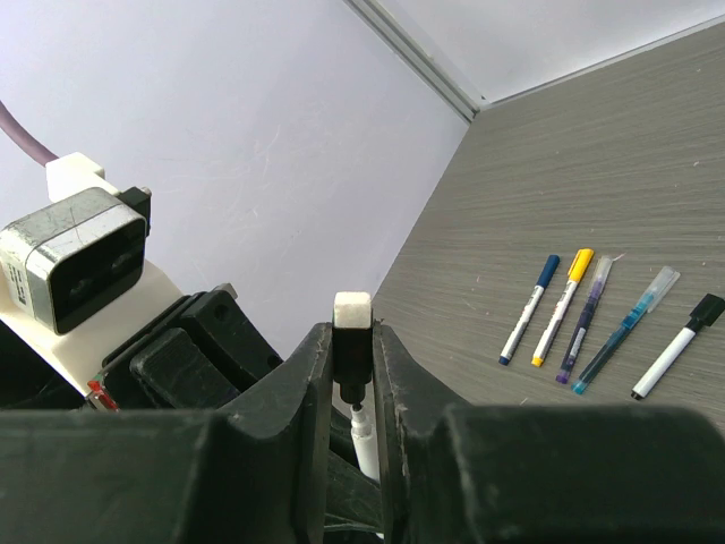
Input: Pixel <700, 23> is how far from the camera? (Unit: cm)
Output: Around 54.7 centimeters.
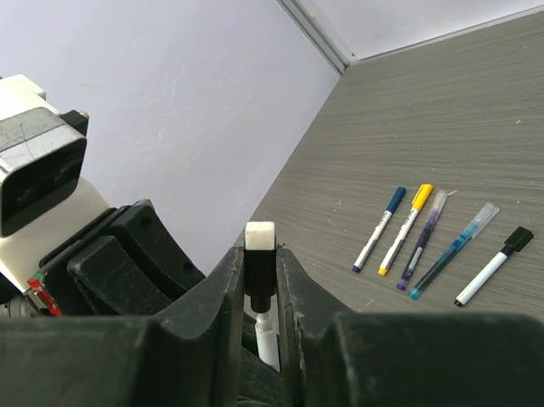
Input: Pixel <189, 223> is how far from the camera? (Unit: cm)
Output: Around 78.9 centimeters.
